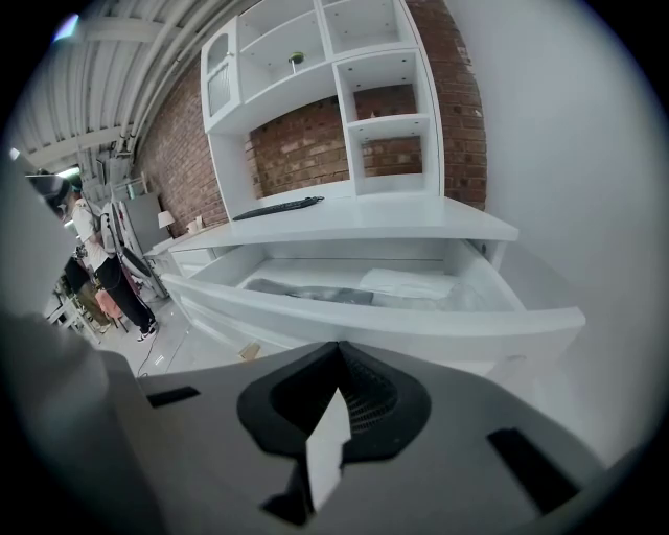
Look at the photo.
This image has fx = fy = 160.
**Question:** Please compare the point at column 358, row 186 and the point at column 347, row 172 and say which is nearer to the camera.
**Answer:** point at column 358, row 186

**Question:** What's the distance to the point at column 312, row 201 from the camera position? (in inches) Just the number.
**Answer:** 24.4

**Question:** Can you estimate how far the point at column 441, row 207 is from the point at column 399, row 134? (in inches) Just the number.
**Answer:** 18.7

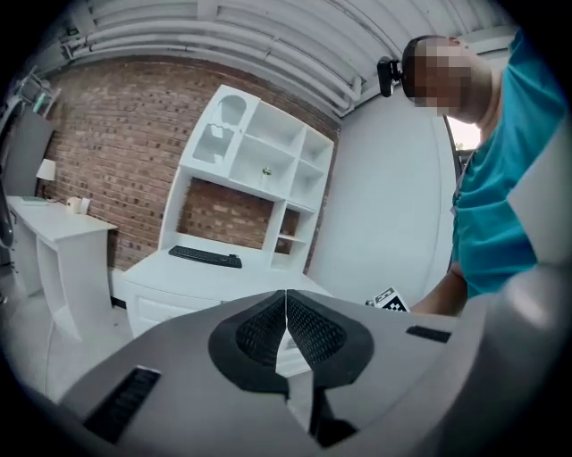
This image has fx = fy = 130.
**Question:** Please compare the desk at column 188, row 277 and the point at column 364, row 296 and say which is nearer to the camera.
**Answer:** desk at column 188, row 277

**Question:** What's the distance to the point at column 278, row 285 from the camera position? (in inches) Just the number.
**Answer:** 27.9

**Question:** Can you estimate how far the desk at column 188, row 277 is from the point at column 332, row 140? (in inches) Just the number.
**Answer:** 72.9

